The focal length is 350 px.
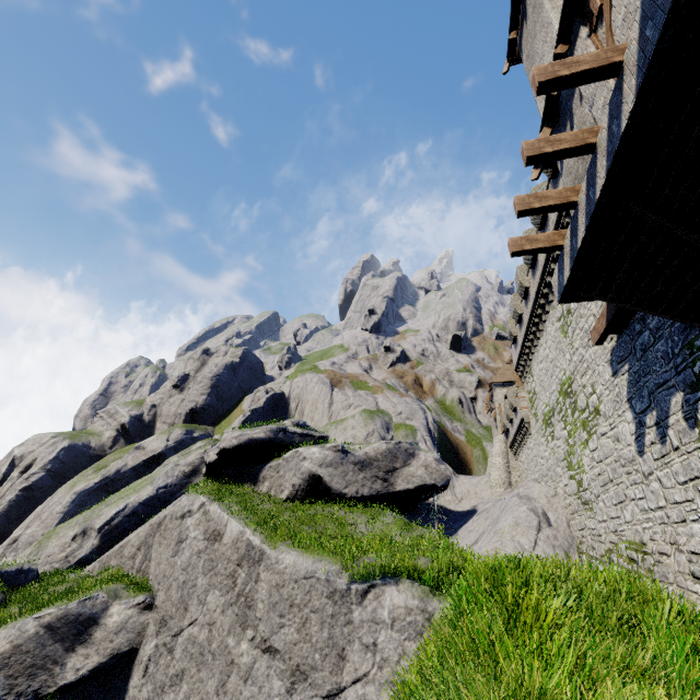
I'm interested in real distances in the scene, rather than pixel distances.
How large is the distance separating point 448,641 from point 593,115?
12.6 m

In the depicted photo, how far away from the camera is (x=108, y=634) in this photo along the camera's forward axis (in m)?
20.3

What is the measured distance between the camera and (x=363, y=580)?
14.3m

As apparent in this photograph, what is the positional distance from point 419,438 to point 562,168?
35.1 m

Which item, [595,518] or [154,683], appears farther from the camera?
[154,683]

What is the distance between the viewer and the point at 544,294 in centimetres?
1969

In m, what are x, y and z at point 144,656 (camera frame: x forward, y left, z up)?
(19.73, 11.56, -17.30)

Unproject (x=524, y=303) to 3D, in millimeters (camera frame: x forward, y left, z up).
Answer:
(24078, -12001, 3198)

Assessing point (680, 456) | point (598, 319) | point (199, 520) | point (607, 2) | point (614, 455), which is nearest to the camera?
point (607, 2)

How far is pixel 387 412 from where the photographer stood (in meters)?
47.7

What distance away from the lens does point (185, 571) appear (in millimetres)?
20516

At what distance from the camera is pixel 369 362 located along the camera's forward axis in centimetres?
7256

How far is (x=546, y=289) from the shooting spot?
769 inches

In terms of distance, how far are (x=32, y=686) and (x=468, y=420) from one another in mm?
54333

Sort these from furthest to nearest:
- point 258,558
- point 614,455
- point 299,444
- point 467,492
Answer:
1. point 467,492
2. point 299,444
3. point 258,558
4. point 614,455

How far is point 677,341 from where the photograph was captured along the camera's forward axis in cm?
905

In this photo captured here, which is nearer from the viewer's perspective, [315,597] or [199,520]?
[315,597]

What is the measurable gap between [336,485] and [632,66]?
2461 cm

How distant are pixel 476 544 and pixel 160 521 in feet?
72.0

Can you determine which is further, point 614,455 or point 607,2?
point 614,455

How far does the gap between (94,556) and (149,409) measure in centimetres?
3699

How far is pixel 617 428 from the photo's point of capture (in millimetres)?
12773

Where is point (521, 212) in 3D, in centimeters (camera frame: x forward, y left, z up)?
(918, -449, 360)
